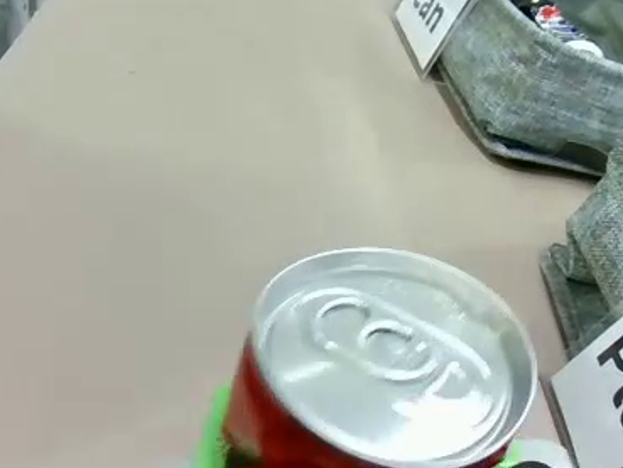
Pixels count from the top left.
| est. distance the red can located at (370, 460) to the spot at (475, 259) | 243 mm |
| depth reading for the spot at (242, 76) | 410 mm |
